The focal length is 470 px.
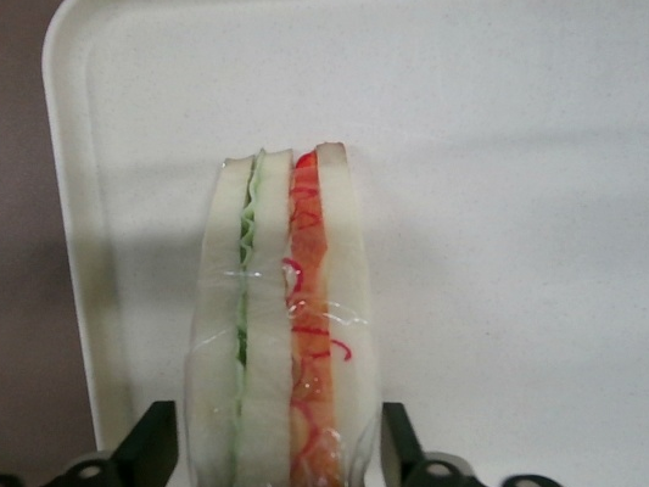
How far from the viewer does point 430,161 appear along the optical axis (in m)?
0.188

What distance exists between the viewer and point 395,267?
7.54 inches

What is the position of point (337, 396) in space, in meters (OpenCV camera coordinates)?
(0.004, 0.041, 0.124)

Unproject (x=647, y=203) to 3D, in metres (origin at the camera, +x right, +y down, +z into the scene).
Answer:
(0.129, -0.016, 0.191)

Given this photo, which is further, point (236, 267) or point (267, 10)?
point (267, 10)

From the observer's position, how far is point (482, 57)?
0.605 ft

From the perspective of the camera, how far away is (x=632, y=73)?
7.32 inches

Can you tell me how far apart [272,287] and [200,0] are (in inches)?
4.62

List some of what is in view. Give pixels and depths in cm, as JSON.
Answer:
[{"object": "sandwich", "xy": [285, 358], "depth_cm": 12.7}]

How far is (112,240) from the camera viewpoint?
0.189m

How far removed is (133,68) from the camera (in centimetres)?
18.3

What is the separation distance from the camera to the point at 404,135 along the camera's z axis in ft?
0.613

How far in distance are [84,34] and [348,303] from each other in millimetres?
144

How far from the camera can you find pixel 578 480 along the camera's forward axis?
201 millimetres

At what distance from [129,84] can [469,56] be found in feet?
0.429

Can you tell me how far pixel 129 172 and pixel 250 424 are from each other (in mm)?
116

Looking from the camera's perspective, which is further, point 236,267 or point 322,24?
point 322,24
